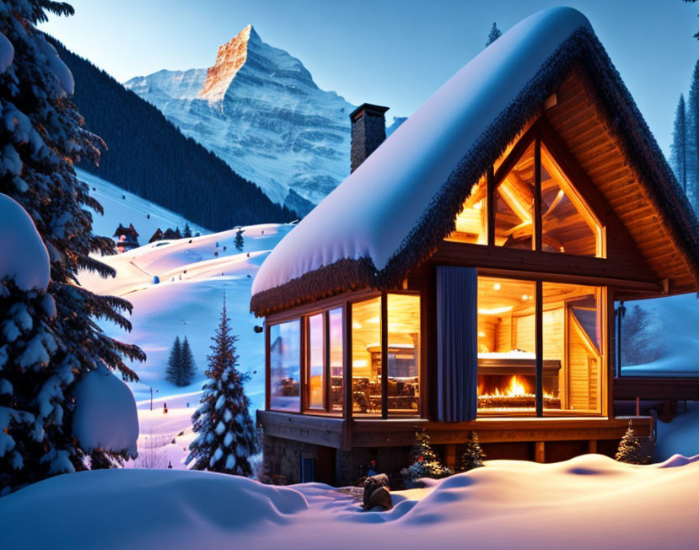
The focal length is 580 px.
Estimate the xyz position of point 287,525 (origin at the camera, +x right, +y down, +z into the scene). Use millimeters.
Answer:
(-535, 2172, 5058)

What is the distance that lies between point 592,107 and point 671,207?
7.56 feet

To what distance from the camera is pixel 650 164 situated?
9.62 m

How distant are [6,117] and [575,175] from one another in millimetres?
8833

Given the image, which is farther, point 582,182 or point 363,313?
point 363,313

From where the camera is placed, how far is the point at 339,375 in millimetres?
11661

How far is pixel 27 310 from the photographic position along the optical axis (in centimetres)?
607

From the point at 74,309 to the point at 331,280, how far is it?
136 inches

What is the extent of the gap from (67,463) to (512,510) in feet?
15.3

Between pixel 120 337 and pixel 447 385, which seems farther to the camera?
pixel 120 337

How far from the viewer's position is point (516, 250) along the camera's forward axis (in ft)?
32.1

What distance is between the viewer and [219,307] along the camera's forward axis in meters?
58.6

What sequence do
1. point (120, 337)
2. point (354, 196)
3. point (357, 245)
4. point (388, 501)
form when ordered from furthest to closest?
point (120, 337), point (354, 196), point (357, 245), point (388, 501)

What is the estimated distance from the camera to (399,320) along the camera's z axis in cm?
1274

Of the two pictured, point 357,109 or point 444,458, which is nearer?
point 444,458

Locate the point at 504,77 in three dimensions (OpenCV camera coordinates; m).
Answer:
(2.28, -2.91, 8.61)

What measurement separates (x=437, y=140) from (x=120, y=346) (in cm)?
526

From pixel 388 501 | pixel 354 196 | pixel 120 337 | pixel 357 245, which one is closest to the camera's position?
pixel 388 501

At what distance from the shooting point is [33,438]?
19.9 ft

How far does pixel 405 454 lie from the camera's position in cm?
896

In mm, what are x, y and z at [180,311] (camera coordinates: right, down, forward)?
(-16666, 3608, 57399)

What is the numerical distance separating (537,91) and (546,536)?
22.0 ft

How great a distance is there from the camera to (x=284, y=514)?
5.48 m
